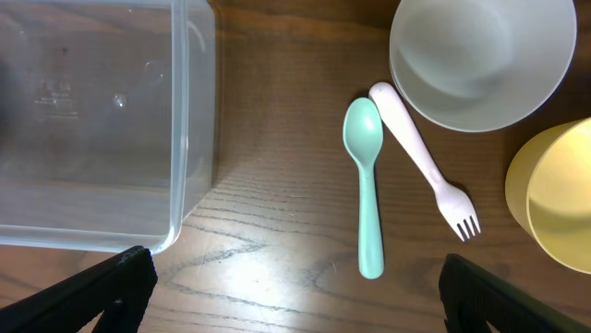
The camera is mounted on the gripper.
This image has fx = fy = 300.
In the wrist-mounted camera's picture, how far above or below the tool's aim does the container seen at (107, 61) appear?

1.8 in up

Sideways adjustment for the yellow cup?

8.5 in to the right

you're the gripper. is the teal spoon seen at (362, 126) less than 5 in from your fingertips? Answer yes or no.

no

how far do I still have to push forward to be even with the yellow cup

6.1 in

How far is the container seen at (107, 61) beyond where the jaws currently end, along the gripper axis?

8.0 in

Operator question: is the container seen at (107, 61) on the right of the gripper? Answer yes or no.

no

